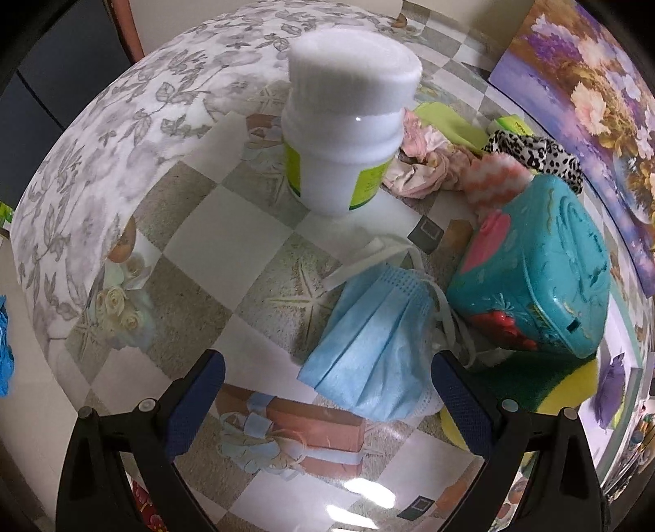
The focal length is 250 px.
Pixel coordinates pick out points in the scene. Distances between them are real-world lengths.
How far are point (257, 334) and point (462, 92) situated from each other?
332 mm

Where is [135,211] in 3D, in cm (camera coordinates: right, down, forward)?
(-14.7, -4.5, 15.0)

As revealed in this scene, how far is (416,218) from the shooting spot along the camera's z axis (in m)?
0.164

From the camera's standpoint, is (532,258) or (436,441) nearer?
(532,258)

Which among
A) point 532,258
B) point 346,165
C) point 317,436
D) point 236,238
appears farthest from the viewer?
point 236,238

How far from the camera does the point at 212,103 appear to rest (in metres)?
0.182

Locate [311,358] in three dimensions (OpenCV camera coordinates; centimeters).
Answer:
(-0.8, 4.6, 11.8)

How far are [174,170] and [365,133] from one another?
15.4 cm

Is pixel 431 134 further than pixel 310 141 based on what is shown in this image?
Yes

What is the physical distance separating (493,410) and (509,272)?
57mm

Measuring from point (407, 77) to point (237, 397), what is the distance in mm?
172

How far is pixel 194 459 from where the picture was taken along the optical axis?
0.110 m

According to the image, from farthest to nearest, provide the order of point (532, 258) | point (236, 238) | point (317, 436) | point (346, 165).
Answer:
1. point (236, 238)
2. point (317, 436)
3. point (346, 165)
4. point (532, 258)

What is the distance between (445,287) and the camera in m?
0.153

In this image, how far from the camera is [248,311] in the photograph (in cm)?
13.9

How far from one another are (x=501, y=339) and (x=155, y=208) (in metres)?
0.253

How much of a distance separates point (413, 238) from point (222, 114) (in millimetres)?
188

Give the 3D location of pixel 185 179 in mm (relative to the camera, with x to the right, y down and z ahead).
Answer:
(-105, -66, 158)

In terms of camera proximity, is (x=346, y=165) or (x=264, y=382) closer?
(x=346, y=165)

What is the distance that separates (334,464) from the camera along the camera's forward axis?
118 mm

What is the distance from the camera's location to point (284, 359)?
5.26 inches

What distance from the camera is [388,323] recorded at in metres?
0.119

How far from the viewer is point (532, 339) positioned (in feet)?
0.310
